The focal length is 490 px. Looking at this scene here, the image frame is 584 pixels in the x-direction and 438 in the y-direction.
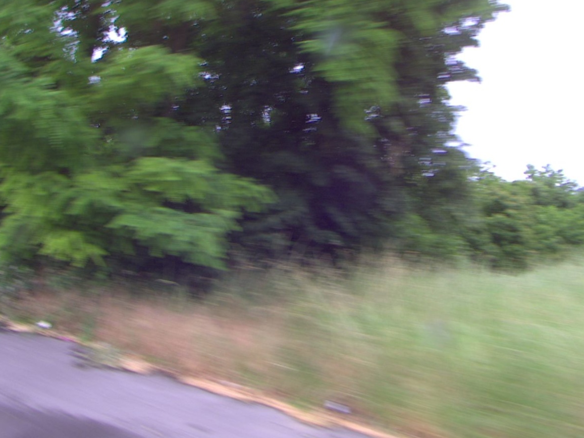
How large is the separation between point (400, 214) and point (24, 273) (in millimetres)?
6121

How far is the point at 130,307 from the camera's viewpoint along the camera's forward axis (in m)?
5.64

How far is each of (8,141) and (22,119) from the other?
96cm

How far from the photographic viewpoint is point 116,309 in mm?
6023

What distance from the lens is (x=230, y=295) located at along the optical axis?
6689mm

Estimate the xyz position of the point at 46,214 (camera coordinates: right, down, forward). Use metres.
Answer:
(-2.98, -0.05, 5.86)

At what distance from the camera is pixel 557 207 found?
20.9 metres

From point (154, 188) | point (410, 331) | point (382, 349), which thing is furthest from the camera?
point (154, 188)

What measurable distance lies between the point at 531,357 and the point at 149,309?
4.27 meters

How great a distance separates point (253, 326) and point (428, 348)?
2070 millimetres

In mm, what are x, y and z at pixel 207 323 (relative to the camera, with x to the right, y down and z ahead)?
(-904, 1067, 5105)

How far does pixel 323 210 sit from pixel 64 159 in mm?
5610

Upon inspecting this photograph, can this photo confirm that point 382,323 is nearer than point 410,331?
No

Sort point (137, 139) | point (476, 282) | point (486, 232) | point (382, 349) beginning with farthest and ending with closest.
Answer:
point (486, 232)
point (476, 282)
point (137, 139)
point (382, 349)

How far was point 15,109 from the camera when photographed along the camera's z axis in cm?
495

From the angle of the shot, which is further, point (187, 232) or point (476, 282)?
point (476, 282)

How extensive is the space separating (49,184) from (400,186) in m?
6.20

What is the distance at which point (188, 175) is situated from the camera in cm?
563

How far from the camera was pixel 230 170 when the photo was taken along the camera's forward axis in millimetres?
8227

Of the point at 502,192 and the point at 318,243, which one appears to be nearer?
the point at 318,243

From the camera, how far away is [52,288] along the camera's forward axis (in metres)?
6.13

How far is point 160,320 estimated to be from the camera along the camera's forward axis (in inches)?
208

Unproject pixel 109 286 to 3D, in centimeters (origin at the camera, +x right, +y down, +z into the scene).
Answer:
(-240, 85, 630)
